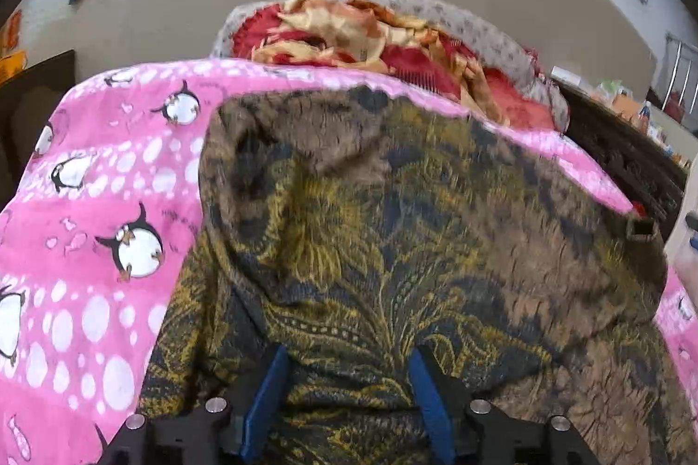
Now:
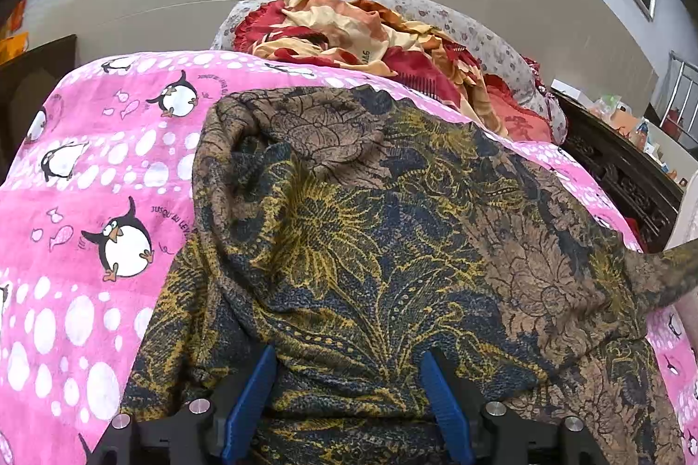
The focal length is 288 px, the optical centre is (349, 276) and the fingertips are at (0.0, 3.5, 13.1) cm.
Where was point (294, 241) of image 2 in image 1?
[298, 237]
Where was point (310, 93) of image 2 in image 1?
[308, 95]
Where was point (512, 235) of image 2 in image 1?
[512, 222]
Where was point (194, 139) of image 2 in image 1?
[199, 144]
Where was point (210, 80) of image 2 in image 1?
[211, 88]
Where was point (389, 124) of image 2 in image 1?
[386, 120]
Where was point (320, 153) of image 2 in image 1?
[321, 152]
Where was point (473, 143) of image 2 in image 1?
[471, 135]
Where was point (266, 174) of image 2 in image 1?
[269, 174]
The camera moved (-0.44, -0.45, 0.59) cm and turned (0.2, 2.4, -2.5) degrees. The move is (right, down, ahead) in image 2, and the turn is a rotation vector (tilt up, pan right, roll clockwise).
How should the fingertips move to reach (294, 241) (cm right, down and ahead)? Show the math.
In image 1: (298, 237)
Lens distortion: small
Corrected for the turn = (298, 237) rotated by (-0.2, -2.4, 2.5) degrees = (287, 235)
Parallax in x = 287 − 294 = -7 px, too small to triangulate
Depth ≈ 13.8 cm
Right of the camera = (x − centre x) × depth ÷ focal length = (294 − 349) × 13.8 ÷ 288 = -2.6 cm
Down from the camera = (y − centre y) × depth ÷ focal length = (241 − 276) × 13.8 ÷ 288 = -1.7 cm
From the fingertips = (right, down, depth) − fingertips = (-2.6, -1.7, 13.8) − (0.0, 3.5, 13.1) = (-2.6, -5.2, 0.7) cm
Between the fingers? no
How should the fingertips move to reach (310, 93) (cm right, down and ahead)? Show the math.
In image 1: (308, 95)
Lens distortion: too large to triangulate
Depth ≈ 19.0 cm
Right of the camera ≈ -3.0 cm
Down from the camera ≈ -14.3 cm
From the fingertips = (right, down, depth) − fingertips = (-3.0, -14.3, 19.0) − (0.0, 3.5, 13.1) = (-3.0, -17.8, 5.9) cm
Between the fingers? no
